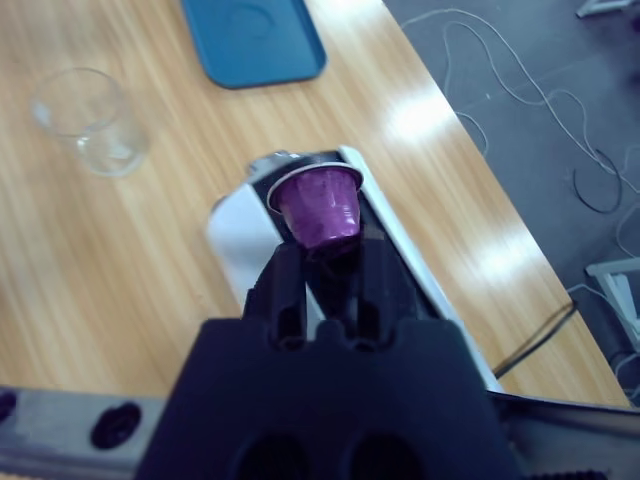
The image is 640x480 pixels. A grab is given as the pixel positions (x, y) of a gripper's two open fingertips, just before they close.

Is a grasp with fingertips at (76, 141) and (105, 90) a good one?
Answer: No

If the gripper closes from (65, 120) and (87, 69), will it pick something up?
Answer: Yes

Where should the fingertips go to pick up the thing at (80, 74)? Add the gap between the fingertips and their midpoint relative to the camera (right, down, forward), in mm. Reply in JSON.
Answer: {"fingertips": [[28, 97], [67, 131]], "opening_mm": 60, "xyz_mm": [-291, -144, 298]}

